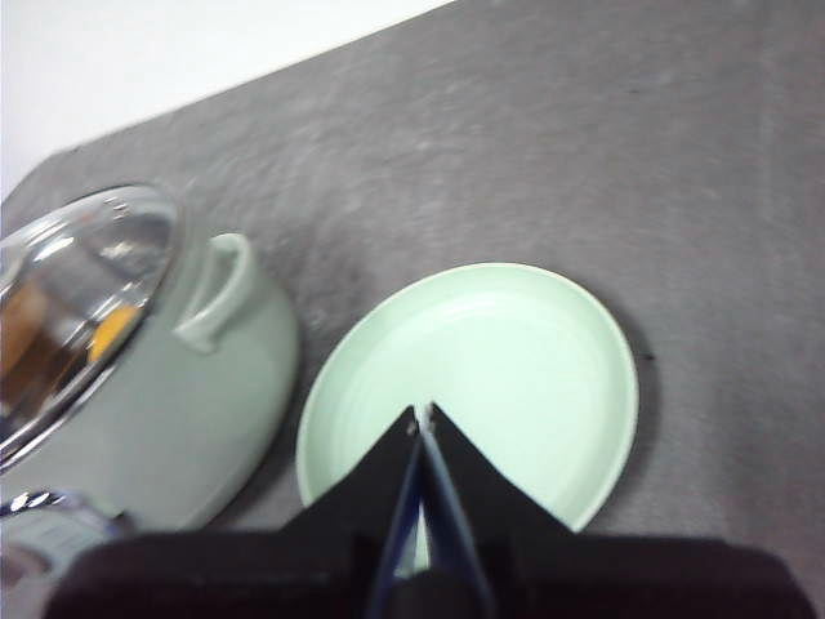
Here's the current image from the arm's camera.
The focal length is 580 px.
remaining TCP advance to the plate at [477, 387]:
195 millimetres.
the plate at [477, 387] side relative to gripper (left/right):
Right.
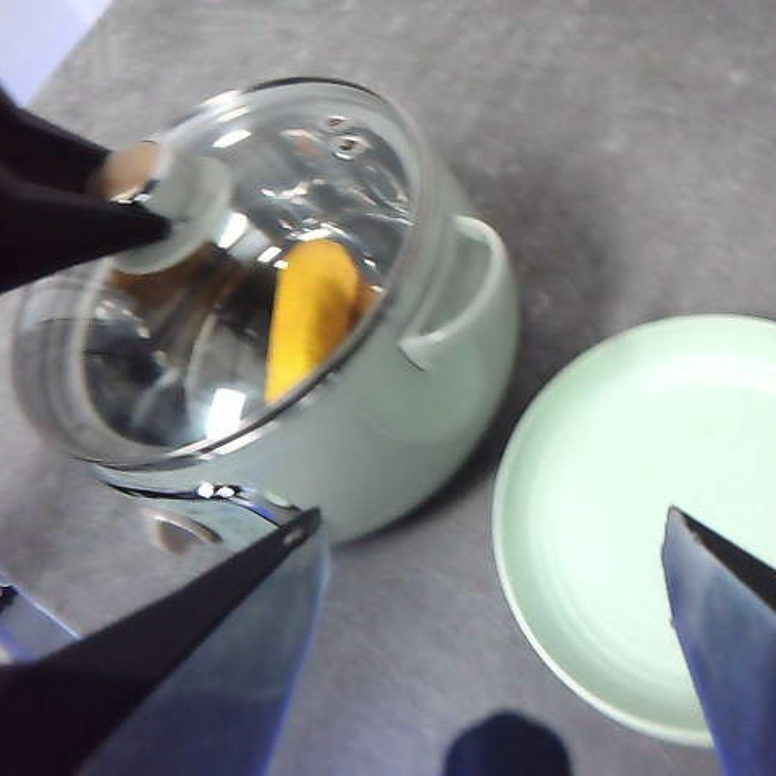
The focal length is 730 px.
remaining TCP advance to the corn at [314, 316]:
281 millimetres.
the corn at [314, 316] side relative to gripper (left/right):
Left.
